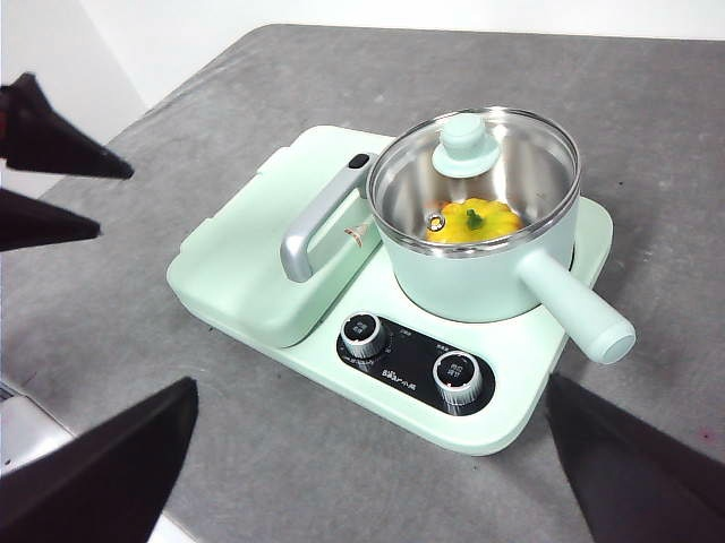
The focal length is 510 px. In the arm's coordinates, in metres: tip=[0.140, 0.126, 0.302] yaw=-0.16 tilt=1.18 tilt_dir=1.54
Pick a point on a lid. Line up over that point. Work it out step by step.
Lid: at (506, 155)
Spot straight below the gripper: below the picture
Error right in the picture ≈ 0.068 m
Error up in the picture ≈ 0.282 m
Picture right, in the arm's axes = (cos(yaw), sin(yaw)) = (cos(-0.16), sin(-0.16)) = (0.987, -0.159)
Picture up, in the arm's axes = (-sin(yaw), cos(yaw)) = (0.159, 0.987)
Move = error right × picture right + error up × picture up = 0.068 × (0.987, -0.159) + 0.282 × (0.159, 0.987) = (0.112, 0.268) m
Goal = tip + move = (0.140, 0.126) + (0.112, 0.268) = (0.252, 0.394) m
Length of the move = √(0.112² + 0.268²) = 0.290 m
Lined up to begin with (within 0.02 m)? 0.290 ≥ 0.02, so no
